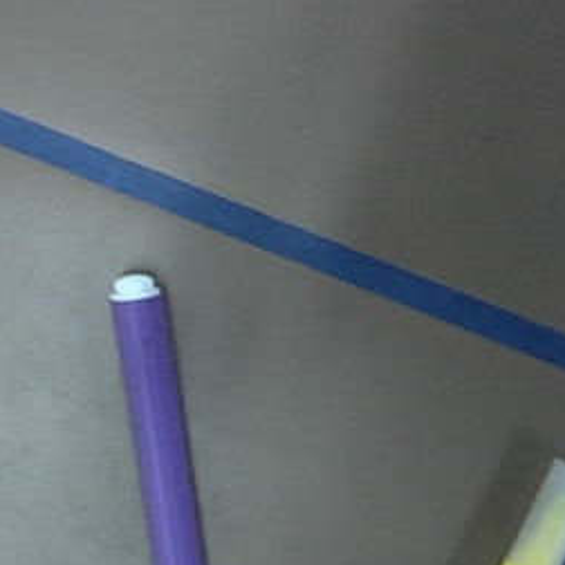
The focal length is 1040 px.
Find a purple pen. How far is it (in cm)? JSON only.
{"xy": [164, 489], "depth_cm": 31.4}
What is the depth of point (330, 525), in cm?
32.5
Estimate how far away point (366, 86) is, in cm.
30.0
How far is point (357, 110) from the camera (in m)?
0.302
